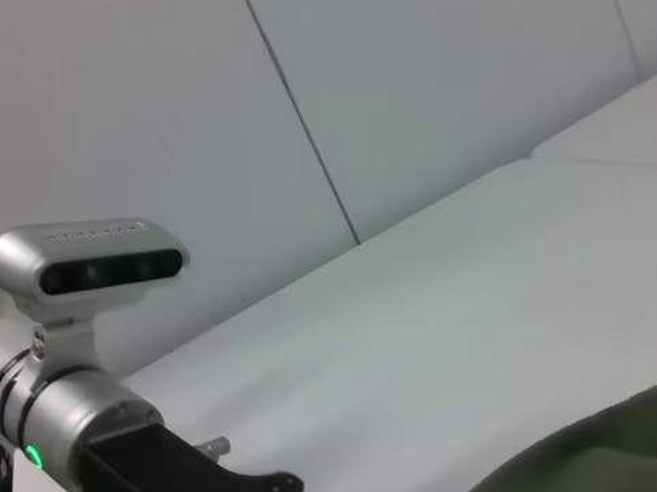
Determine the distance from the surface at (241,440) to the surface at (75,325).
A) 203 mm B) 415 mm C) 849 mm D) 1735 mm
A
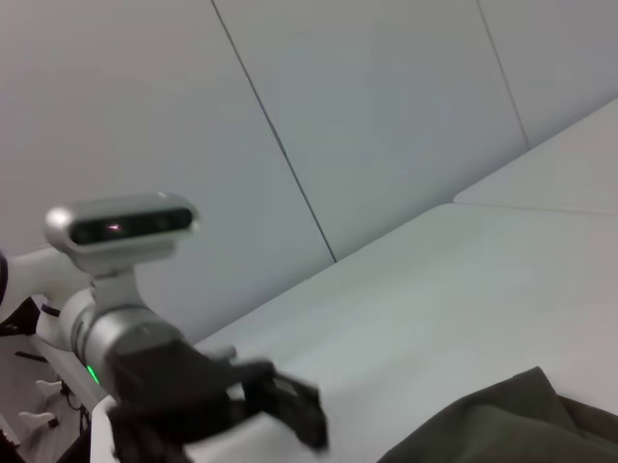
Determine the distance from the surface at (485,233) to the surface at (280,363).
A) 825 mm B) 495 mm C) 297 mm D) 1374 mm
C
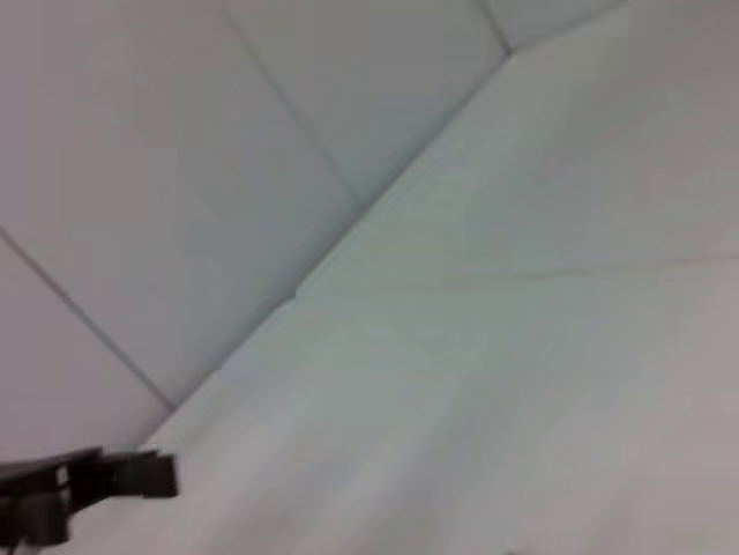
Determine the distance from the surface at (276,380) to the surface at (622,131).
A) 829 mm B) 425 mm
B
